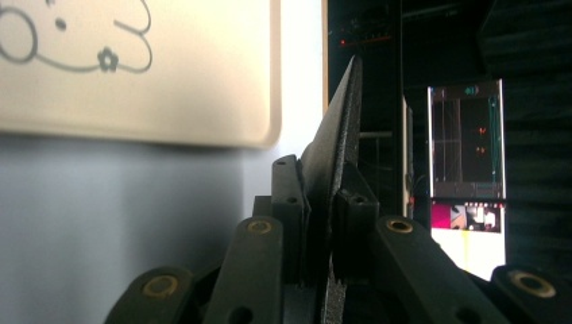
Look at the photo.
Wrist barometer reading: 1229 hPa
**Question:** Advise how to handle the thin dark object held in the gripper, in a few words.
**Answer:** Grip its flat sides gently.

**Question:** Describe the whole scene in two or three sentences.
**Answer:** A black gripper holds a thin, dark, upright object between its fingers. A cream-coloured tray with a simple line drawing and a small flower lies on a pale surface to the left. On the right, a lit screen glows against a dark background.

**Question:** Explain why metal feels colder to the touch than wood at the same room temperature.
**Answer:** Metal conducts heat away from your skin faster than wood does.

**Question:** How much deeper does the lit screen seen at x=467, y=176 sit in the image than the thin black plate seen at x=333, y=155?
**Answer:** Roughly 136.3 centimeters farther from the camera.

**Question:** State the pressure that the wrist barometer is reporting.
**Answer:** The wrist barometer reports 1229 hPa.

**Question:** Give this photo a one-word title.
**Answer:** Gripping

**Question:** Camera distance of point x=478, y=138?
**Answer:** 145.4 centimeters or so.

